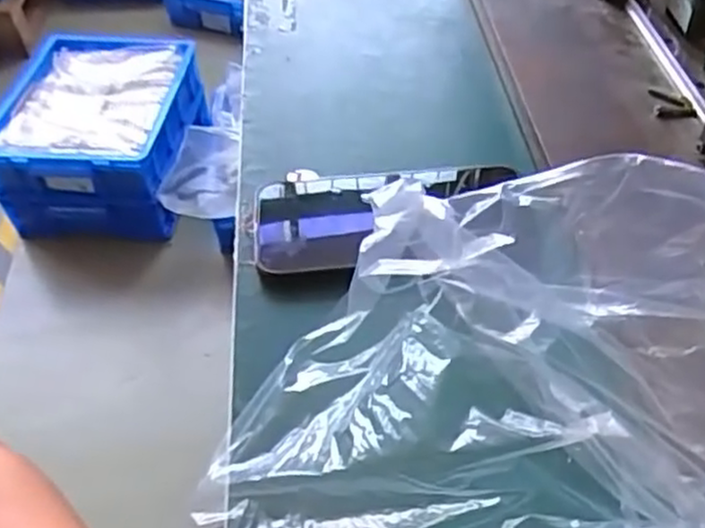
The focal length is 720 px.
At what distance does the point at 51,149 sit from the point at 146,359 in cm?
43.3

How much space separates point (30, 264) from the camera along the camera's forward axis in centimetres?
156.0

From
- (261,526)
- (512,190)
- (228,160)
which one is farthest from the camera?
(228,160)

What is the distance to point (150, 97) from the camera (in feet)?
5.10

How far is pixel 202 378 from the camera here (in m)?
1.34

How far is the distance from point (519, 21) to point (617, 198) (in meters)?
0.35

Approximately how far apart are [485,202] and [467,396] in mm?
76

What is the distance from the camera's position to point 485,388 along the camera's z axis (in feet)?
0.91

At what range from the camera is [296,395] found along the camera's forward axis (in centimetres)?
33.1

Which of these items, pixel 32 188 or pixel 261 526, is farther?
pixel 32 188

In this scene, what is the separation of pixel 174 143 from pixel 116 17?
909 millimetres

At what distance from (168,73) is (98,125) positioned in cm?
19.5

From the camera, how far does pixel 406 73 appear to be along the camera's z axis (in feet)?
1.81

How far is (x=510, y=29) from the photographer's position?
555 mm

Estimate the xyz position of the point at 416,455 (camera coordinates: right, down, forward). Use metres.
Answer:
(0.026, 0.072, 0.270)

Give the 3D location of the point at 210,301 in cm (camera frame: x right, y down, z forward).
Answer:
(-26.8, 7.4, 149.8)

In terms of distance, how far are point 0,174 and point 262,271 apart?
1.26m

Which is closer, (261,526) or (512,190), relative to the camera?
(512,190)

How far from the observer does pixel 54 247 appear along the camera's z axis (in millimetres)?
1582

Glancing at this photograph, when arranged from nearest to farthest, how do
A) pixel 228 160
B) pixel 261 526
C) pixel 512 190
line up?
pixel 512 190 → pixel 261 526 → pixel 228 160

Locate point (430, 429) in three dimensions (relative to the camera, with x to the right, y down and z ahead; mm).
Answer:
(31, 62, 270)

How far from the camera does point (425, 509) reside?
29.7 centimetres
